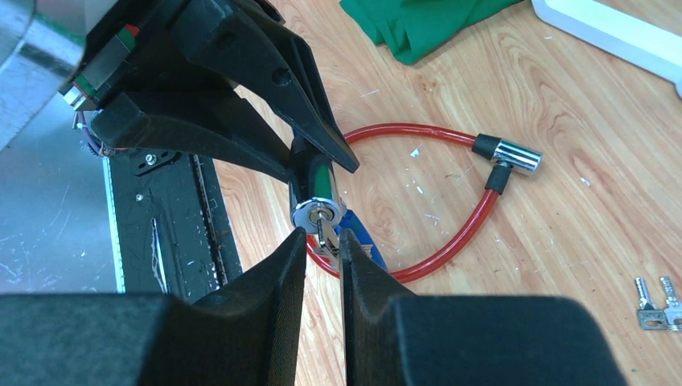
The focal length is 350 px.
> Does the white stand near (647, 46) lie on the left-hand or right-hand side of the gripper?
right
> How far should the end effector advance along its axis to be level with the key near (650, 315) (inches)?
0.9
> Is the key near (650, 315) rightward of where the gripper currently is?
Yep
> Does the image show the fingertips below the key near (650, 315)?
Nope
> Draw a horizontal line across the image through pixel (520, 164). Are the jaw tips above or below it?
Below
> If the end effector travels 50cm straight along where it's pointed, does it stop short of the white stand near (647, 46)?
Nope
